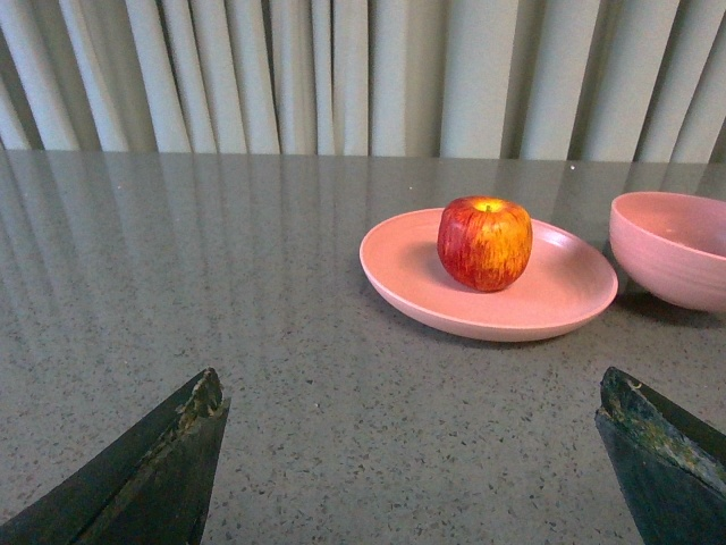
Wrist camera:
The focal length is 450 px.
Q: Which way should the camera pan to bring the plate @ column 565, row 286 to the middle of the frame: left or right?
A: Right.
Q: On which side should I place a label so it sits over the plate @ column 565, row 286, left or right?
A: Right.
